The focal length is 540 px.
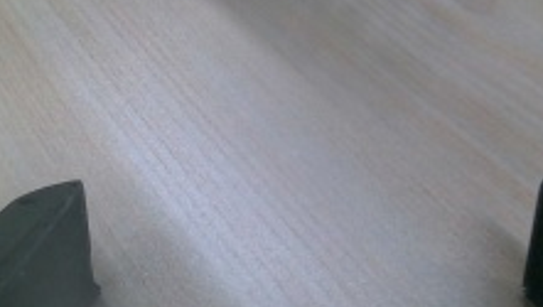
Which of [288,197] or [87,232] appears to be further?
[288,197]

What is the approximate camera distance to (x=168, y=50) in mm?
129

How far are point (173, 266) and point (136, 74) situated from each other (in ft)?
0.159

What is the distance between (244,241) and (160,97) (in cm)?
4.0

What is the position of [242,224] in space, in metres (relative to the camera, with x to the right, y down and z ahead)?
(-0.006, 0.014, 0.105)

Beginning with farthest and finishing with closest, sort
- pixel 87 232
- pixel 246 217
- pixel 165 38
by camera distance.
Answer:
pixel 165 38
pixel 246 217
pixel 87 232

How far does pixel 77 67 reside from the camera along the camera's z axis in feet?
0.413

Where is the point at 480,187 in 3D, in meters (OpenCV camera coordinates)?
(0.043, 0.007, 0.110)

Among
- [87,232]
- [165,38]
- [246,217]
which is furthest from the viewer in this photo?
[165,38]

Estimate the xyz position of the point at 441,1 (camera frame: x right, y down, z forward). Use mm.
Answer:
(43, -38, 137)

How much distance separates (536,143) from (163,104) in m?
0.082

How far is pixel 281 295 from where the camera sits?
0.320 ft

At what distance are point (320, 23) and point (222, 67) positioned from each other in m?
0.027

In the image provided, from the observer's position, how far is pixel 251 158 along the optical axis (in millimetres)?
113

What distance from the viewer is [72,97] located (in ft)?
0.398

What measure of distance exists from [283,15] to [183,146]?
4.4 centimetres

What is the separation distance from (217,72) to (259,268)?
49 mm

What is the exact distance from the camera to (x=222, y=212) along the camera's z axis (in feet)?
0.348

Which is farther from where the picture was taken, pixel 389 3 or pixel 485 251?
pixel 389 3

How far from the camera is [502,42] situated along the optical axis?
0.130m

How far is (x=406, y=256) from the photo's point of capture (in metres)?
0.102

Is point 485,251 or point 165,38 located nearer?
point 485,251

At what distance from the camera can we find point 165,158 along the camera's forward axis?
0.113m
